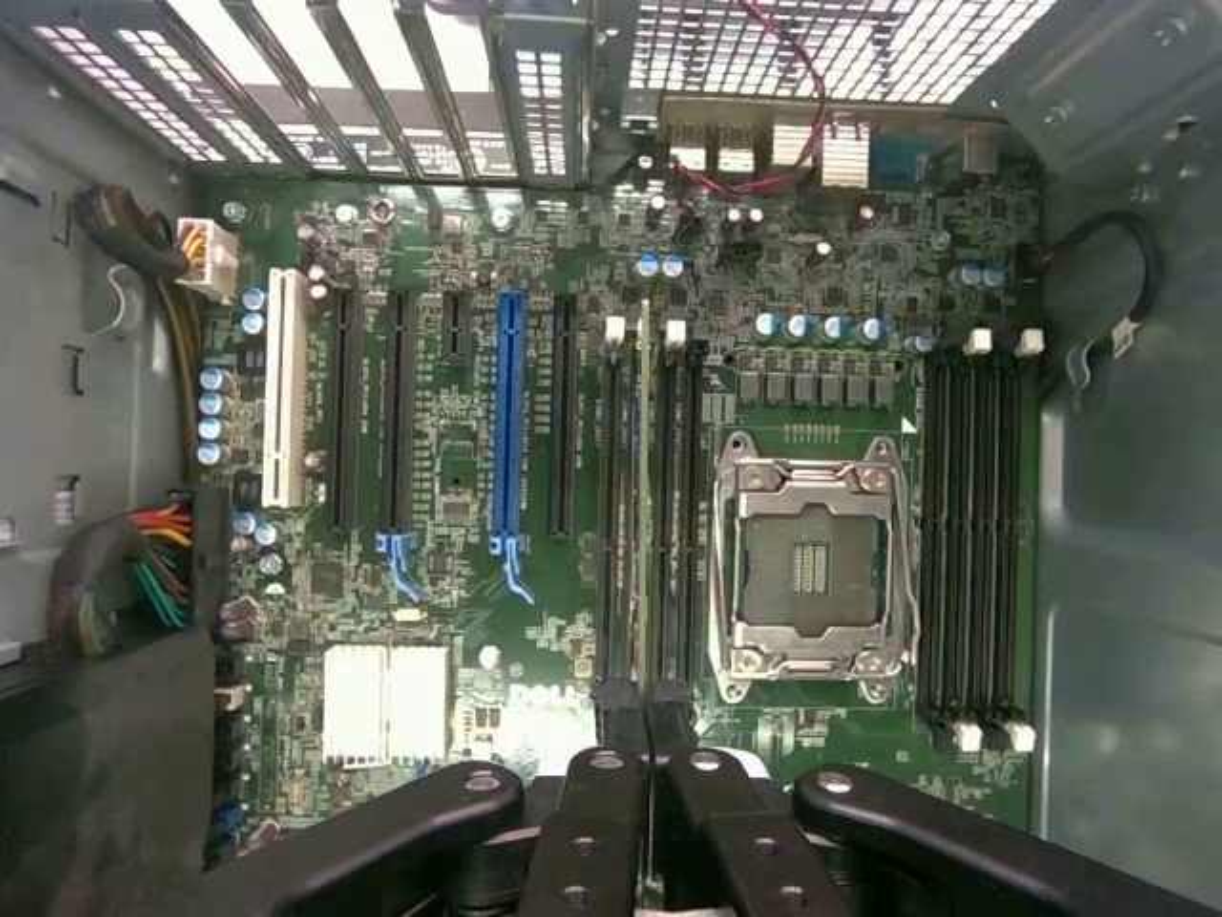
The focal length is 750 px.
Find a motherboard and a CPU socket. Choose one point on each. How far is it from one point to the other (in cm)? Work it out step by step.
Motherboard: pixel (545, 444), depth ≈ 28.4 cm
CPU socket: pixel (812, 600), depth ≈ 28.6 cm
Offset across the image ≈ 11.8 cm
Depth offset = 28.6 - 28.4 = 0.2 cm
Distance = sqrt(offset across the image^2 + depth offset^2) = sqrt(11.8^2 + 0.2^2) = 11.8 cm
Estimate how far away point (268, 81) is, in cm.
21.3
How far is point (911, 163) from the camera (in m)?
0.286
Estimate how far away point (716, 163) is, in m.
0.277
